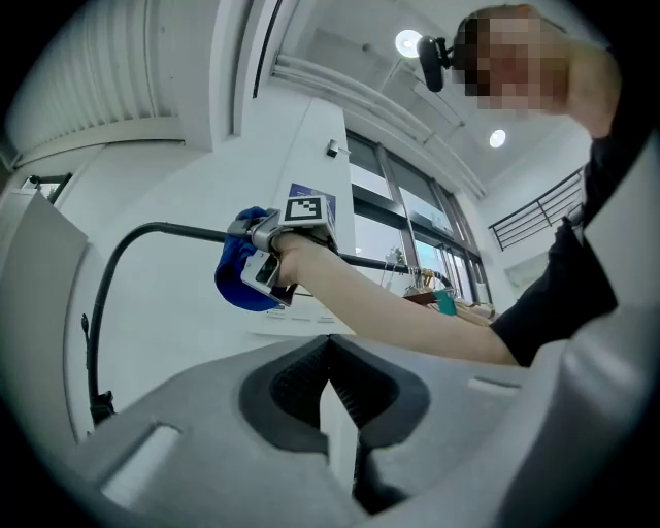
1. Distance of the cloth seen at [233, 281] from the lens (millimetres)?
~242 mm.
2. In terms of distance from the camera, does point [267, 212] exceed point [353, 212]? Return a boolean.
False
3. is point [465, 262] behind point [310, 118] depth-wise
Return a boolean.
True
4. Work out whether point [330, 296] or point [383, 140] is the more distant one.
Point [383, 140].
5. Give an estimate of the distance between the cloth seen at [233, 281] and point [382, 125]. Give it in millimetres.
~3492 mm.
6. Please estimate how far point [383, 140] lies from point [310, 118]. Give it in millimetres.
~1820 mm.
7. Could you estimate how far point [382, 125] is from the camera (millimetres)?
~2280 mm.
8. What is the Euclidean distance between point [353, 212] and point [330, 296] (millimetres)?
~924 mm.
